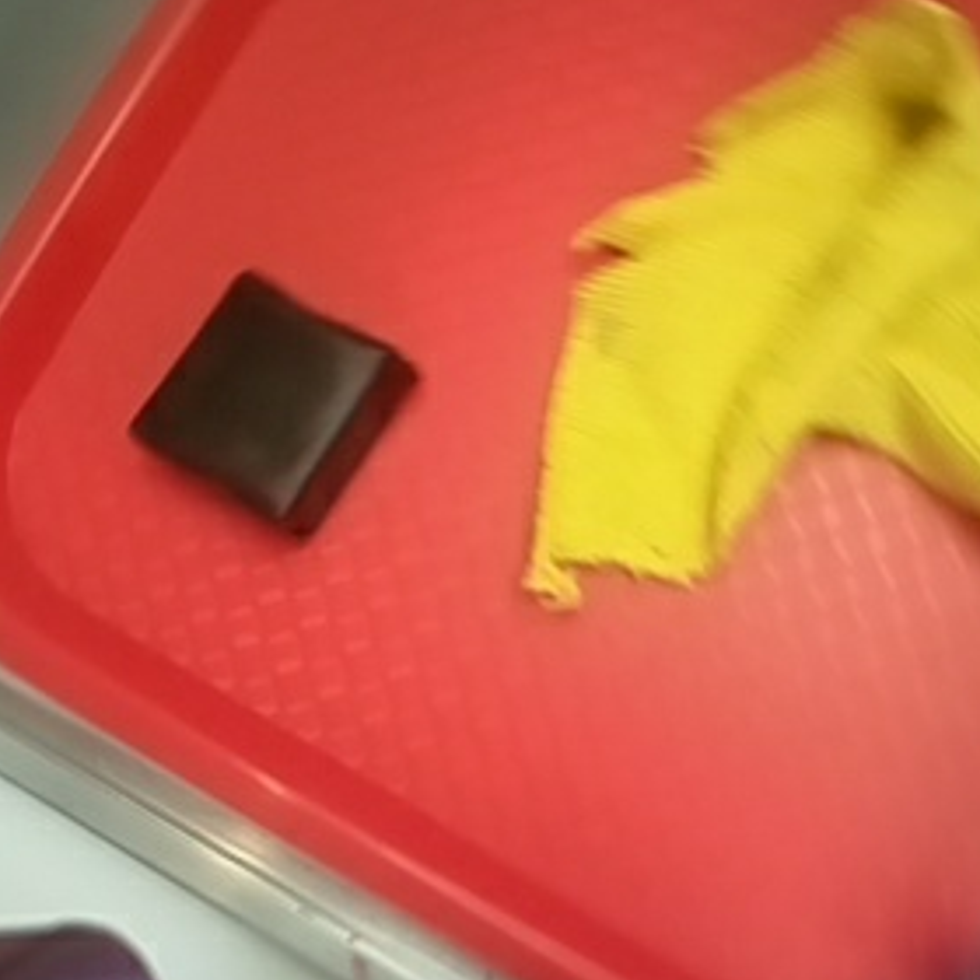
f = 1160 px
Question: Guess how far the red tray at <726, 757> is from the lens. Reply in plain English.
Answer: The estimated depth of the red tray at <726, 757> from the camera is 252 mm.

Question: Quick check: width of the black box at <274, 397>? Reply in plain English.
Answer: The black box at <274, 397> is roughly 43 mm across.

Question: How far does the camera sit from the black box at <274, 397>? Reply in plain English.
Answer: In this image, the depth of the black box at <274, 397> is roughly 241 mm.

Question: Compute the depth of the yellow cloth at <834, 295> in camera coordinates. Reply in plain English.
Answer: Seen from the camera, the yellow cloth at <834, 295> lies at a depth of 244 mm.

